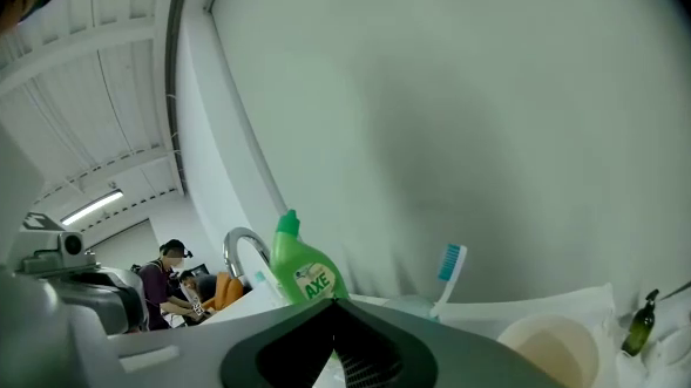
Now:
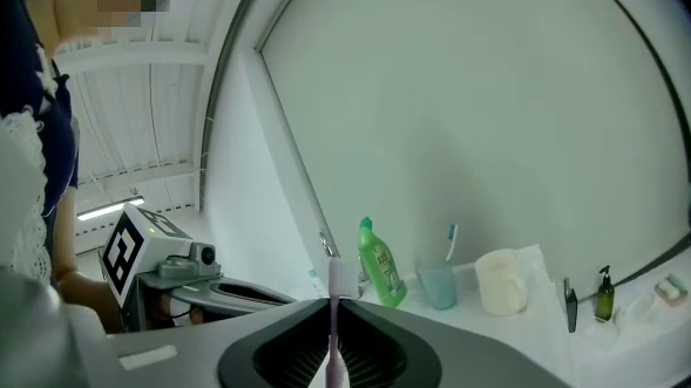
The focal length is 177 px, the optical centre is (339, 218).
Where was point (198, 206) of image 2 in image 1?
[182, 190]
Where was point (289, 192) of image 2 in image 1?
[233, 171]
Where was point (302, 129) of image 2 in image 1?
[248, 87]
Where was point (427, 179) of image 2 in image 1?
[411, 137]
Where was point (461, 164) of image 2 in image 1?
[470, 109]
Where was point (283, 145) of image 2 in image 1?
[227, 112]
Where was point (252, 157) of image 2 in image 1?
[200, 132]
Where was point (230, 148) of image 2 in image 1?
[187, 124]
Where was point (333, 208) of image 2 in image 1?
[290, 185]
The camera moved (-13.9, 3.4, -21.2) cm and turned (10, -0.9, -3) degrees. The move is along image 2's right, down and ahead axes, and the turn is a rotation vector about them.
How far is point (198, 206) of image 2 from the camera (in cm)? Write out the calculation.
Match in image 1: (182, 190)
Lens distortion: too large to triangulate
Depth: about 350.3 cm
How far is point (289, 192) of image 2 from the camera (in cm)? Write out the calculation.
Match in image 1: (233, 171)
Lens distortion: too large to triangulate
Depth: about 84.7 cm
